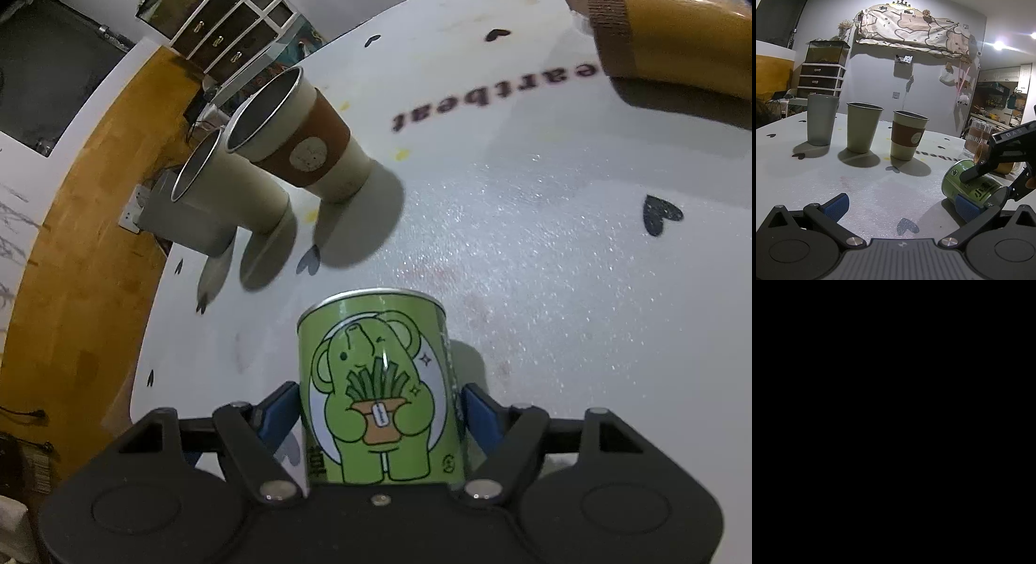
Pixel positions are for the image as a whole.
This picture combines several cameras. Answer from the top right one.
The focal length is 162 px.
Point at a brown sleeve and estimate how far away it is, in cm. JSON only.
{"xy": [908, 135], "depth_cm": 33.7}
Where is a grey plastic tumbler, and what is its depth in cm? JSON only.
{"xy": [823, 120], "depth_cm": 31.4}
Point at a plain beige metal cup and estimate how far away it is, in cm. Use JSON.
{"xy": [864, 127], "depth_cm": 32.4}
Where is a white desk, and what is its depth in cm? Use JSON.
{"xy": [870, 189], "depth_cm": 23.6}
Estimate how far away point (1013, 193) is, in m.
0.198
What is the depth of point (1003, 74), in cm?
216.0
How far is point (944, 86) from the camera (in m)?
1.232
